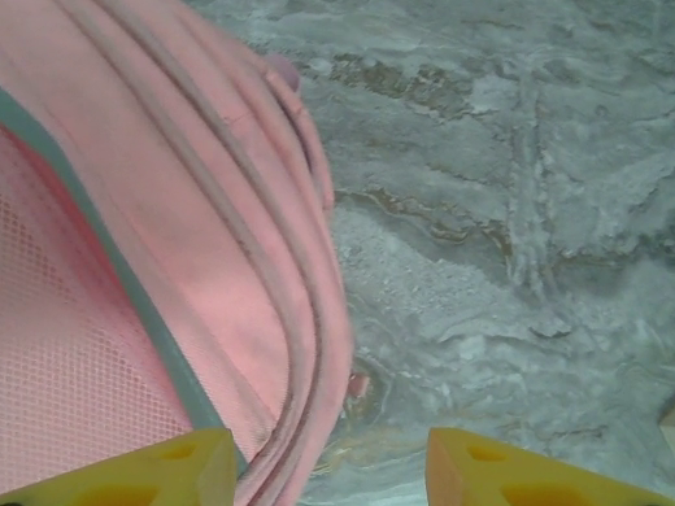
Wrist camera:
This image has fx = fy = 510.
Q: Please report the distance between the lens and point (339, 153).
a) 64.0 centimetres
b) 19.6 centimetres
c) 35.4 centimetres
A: c)
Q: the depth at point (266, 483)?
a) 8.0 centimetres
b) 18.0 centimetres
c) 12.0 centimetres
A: b)
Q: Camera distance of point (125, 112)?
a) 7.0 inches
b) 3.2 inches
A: a)
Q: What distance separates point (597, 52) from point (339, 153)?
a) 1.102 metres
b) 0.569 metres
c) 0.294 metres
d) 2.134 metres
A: c)
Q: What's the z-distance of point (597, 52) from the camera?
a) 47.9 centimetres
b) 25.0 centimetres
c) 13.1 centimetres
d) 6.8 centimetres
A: a)
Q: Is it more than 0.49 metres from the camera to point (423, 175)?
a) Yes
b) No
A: b)
